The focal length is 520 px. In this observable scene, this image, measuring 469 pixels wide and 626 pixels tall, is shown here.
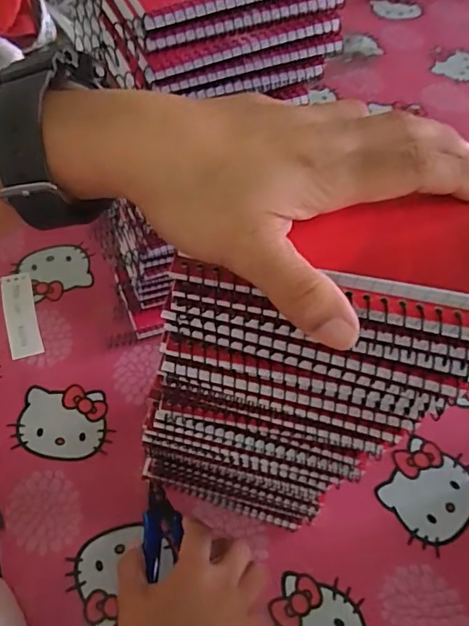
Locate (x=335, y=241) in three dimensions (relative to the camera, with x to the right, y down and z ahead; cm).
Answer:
(3.7, -2.7, 22.8)

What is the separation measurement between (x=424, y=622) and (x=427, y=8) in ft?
3.052

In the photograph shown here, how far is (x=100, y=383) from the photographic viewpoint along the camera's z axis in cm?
47.1

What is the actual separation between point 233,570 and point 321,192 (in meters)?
0.249

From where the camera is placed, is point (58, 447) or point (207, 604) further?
point (58, 447)

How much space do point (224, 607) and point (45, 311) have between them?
33.3 cm

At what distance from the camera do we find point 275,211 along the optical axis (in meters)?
0.193

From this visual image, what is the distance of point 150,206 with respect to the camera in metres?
0.190

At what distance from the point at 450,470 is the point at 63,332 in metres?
0.371

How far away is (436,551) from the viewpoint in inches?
16.98

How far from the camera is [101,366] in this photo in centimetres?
48.1

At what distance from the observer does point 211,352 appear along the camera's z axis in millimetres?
254

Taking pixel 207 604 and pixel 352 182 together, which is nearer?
pixel 352 182

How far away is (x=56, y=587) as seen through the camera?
36.3cm

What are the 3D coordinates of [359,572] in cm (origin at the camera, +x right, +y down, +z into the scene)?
(9.0, 20.5, 41.0)

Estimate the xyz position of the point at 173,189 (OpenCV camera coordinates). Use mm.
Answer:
(-24, -41, 182)

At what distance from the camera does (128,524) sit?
15.72 inches

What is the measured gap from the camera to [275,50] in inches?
14.15

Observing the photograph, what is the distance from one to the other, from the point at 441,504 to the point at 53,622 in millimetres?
325

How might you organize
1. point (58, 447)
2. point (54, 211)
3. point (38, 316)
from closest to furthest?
point (54, 211)
point (58, 447)
point (38, 316)

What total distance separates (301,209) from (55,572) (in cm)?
33.4

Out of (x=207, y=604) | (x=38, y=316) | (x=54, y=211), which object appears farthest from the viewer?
(x=38, y=316)

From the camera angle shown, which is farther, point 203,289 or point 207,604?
point 207,604
